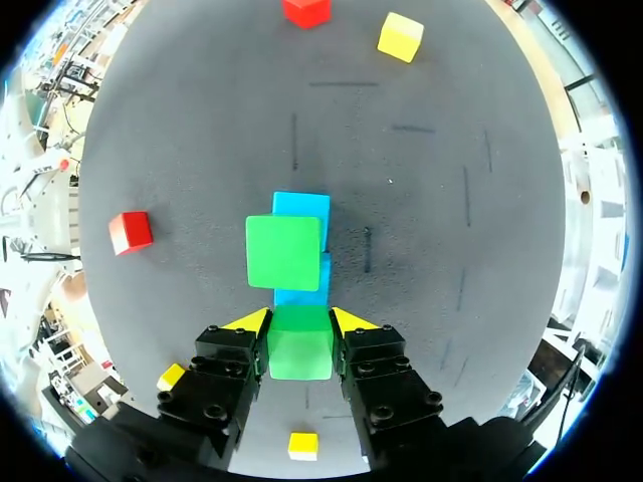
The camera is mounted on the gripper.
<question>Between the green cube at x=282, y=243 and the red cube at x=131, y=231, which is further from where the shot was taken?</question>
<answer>red cube</answer>
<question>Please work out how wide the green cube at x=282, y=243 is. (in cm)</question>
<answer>2.9</answer>
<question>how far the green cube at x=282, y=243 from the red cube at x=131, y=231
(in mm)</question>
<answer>144</answer>
